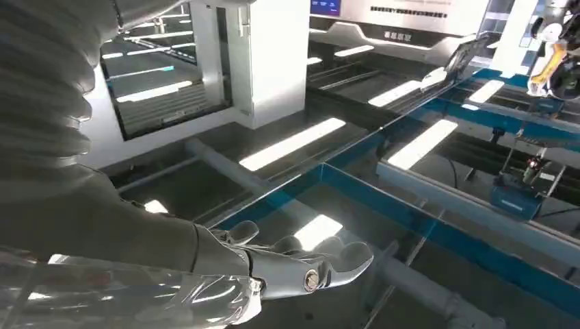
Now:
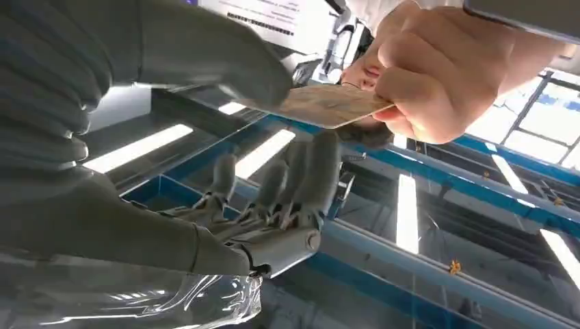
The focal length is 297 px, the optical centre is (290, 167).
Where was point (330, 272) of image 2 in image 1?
[525, 286]
